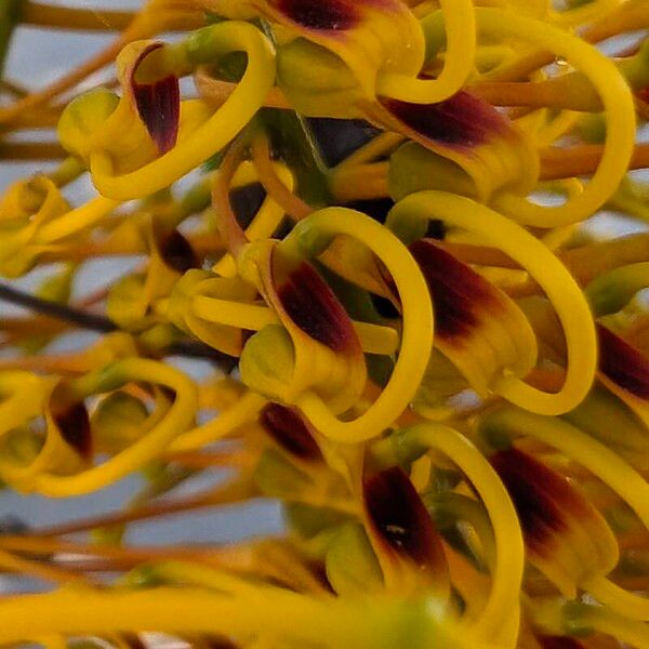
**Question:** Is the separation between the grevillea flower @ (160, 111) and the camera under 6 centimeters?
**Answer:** no

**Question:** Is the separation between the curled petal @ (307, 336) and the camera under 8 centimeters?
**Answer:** no

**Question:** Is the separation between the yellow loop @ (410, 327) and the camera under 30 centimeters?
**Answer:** yes

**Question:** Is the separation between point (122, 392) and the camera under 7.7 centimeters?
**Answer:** no

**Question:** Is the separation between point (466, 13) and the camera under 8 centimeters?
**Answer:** no

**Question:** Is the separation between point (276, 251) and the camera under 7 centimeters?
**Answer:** no

